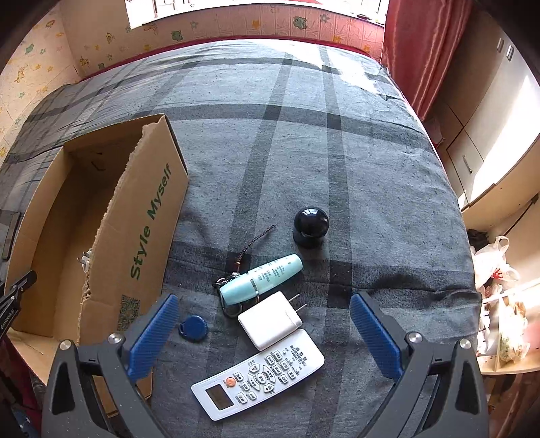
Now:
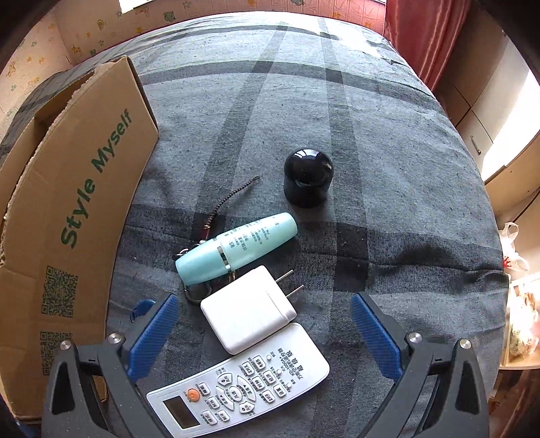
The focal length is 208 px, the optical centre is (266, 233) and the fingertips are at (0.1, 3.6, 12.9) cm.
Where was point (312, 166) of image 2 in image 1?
[313, 222]
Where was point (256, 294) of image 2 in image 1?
[276, 310]
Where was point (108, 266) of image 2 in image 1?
[158, 290]
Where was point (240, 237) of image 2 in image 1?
[265, 273]
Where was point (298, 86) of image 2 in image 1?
[303, 136]
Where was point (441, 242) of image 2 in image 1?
[410, 270]
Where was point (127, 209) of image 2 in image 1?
[170, 245]
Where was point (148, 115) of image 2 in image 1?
[181, 165]
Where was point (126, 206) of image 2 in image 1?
[169, 242]
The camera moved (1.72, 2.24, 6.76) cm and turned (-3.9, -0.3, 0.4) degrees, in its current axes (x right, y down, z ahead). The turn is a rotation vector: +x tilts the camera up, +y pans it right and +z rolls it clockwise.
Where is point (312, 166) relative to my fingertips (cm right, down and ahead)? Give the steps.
Match in image 1: (313, 222)
Lens distortion: too large to triangulate
Depth ≈ 14.1 cm
Right of the camera ≈ 3.3 cm
Down from the camera ≈ -4.8 cm
Offset = (right, down, depth) - fingertips = (3.3, -4.8, 14.1) - (0.1, 3.6, 12.9) = (3.2, -8.4, 1.2) cm
Would closing now pinch that exact spot? no
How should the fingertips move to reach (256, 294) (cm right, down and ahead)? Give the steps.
Match in image 1: (276, 310)
Lens distortion: small
Without the rotation = (276, 310) rotated by (3.9, 0.3, -0.4) degrees = (277, 294)
Parallax in x = 277 - 256 = 21 px
Pixels from centre = 277 - 266 = 11 px
Depth = (focal length * move right - pixels from centre * move ahead) / parallax = (208 * 1.72 - 11 * 6.76) / 21 = (357.76 - 74.36) / 21 = 283.4 / 21 = 13.5 cm
Right of the camera = (x - centre x) * depth / focal length = (256 - 266) * 13.5 / 208 = -0.6 cm
Down from the camera = (y - centre y) * depth / focal length = (294 - 233) * 13.5 / 208 = 4.0 cm
Offset = (right, down, depth) - fingertips = (-0.6, 4.0, 13.5) - (0.1, 3.6, 12.9) = (-0.7, 0.4, 0.6) cm
Would closing now pinch that exact spot? yes
